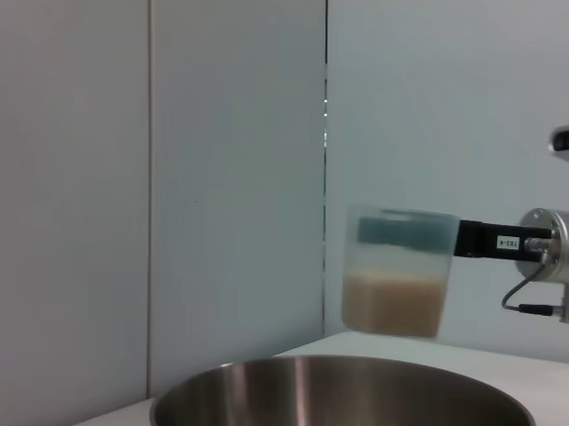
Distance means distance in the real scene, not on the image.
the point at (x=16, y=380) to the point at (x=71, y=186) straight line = 18 cm
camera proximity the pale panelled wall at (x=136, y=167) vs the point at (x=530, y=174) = the pale panelled wall at (x=136, y=167)
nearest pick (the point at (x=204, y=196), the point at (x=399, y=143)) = the point at (x=204, y=196)
